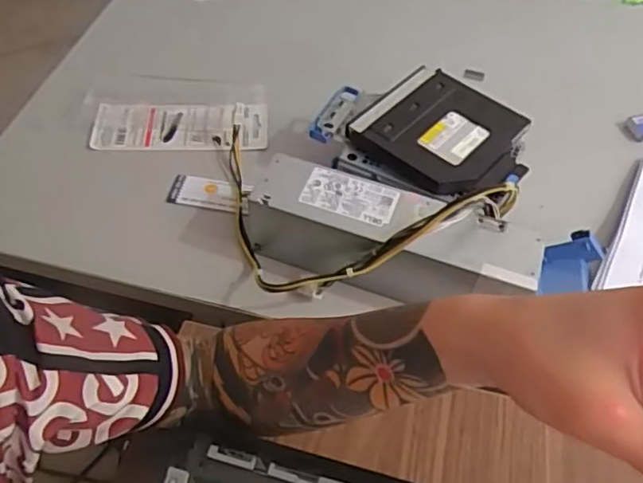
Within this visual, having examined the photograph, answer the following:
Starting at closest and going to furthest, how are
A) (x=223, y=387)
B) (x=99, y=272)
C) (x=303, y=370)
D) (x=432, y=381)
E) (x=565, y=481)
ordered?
(x=432, y=381) < (x=303, y=370) < (x=223, y=387) < (x=565, y=481) < (x=99, y=272)

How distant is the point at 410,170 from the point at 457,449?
247 millimetres

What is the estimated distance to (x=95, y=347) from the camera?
0.350 metres

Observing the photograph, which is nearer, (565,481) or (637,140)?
(565,481)

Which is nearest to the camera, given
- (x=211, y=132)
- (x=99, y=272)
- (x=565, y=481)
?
(x=565, y=481)

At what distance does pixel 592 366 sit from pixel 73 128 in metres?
0.619

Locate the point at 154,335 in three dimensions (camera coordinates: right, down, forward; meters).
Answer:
(-0.109, 0.061, 0.390)

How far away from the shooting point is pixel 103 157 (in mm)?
641

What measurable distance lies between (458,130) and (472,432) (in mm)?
280

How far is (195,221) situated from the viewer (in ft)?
1.937

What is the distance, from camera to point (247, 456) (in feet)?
1.206

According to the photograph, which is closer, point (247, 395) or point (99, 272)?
point (247, 395)

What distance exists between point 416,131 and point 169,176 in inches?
10.08

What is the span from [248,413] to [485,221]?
25.1cm

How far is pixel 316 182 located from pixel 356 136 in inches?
3.53

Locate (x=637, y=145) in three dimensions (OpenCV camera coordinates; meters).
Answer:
(0.350, -0.107, 0.664)

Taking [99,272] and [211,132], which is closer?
[99,272]

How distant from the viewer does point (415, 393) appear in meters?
0.317

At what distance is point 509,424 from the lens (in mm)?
467

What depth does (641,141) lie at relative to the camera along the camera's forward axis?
669 millimetres

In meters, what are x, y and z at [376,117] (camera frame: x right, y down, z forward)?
(0.054, -0.121, 0.586)

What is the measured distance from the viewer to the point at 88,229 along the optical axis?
570 millimetres

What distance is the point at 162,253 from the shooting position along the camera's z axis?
56.5 cm
